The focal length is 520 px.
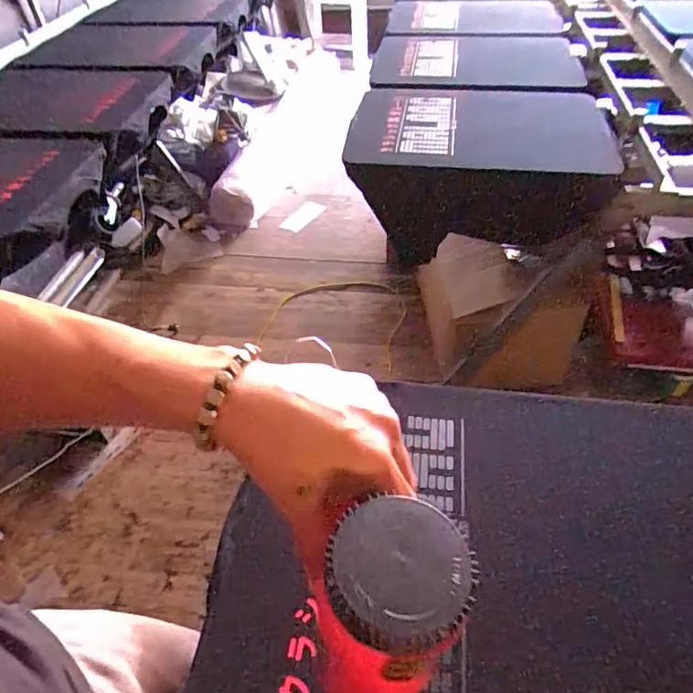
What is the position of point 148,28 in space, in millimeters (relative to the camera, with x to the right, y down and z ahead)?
(-670, -1076, 1753)

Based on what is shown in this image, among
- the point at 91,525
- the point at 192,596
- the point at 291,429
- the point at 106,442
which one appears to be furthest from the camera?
the point at 106,442

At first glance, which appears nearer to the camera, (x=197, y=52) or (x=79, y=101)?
(x=79, y=101)

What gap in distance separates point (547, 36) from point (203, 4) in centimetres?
121.4

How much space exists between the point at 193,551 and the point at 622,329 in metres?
1.30

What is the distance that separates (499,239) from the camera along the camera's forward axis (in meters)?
1.31

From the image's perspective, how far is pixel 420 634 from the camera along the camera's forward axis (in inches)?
8.54

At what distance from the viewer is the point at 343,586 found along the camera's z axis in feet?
0.75

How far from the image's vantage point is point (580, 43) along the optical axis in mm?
1611

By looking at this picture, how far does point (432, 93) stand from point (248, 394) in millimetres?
1215

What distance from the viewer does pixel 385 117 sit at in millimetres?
1229

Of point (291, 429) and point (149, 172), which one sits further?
point (149, 172)

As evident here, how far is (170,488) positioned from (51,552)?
322 mm

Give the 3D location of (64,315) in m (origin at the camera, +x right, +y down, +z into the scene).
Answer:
(-0.173, -0.019, 0.317)

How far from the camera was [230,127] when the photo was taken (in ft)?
7.73

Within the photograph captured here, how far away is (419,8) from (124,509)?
1.89m

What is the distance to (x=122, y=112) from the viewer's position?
1.43 metres

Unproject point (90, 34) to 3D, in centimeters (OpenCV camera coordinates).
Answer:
(-88.3, -107.9, 179.0)

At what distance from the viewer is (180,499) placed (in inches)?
57.94

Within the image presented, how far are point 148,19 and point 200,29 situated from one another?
225 mm

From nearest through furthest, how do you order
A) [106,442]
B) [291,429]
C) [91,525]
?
1. [291,429]
2. [91,525]
3. [106,442]

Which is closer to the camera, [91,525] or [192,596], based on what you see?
[192,596]

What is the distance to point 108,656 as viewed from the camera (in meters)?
0.45
